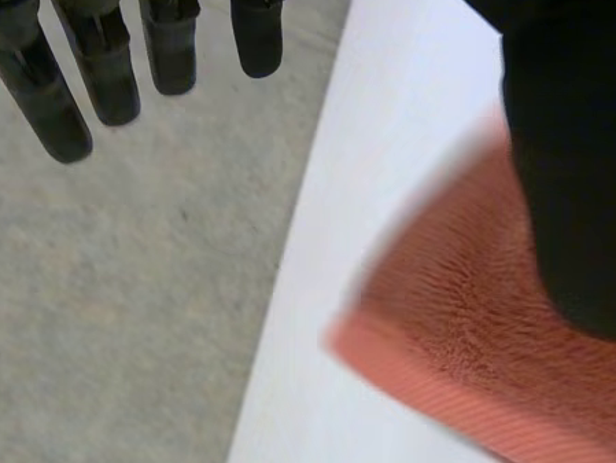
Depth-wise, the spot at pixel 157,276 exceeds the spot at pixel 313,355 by 110 mm.
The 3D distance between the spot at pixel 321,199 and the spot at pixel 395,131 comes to 117 mm.
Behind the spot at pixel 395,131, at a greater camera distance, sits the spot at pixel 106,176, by 109 mm.
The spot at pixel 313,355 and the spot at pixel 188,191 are 209 mm apart.
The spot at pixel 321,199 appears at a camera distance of 463 mm.
